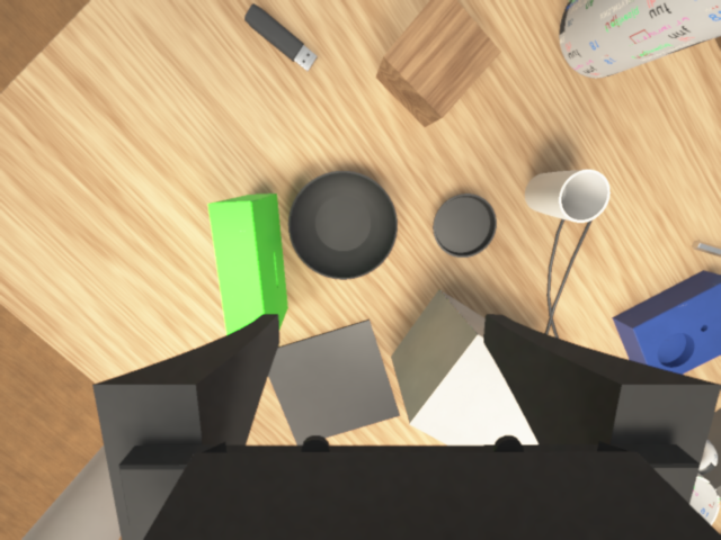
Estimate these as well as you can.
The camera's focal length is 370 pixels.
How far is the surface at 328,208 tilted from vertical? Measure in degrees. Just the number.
89

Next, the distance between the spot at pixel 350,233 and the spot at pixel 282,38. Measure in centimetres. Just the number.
14.5

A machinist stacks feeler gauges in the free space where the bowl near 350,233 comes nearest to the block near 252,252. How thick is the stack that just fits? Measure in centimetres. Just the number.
0.9

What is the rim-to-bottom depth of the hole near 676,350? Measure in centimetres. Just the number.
0.8

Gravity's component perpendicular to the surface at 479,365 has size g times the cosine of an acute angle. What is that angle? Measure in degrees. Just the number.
0

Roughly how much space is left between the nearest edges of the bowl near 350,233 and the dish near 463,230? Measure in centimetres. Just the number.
3.3

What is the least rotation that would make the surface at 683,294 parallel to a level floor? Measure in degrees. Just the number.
90

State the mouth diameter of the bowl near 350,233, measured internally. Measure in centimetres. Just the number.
7.9

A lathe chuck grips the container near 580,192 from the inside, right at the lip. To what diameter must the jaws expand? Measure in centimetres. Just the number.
3.3

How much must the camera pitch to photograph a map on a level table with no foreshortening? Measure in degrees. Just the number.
15

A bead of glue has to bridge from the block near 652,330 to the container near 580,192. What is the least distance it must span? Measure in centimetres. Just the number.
11.8

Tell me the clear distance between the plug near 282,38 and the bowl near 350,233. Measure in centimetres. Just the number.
7.3

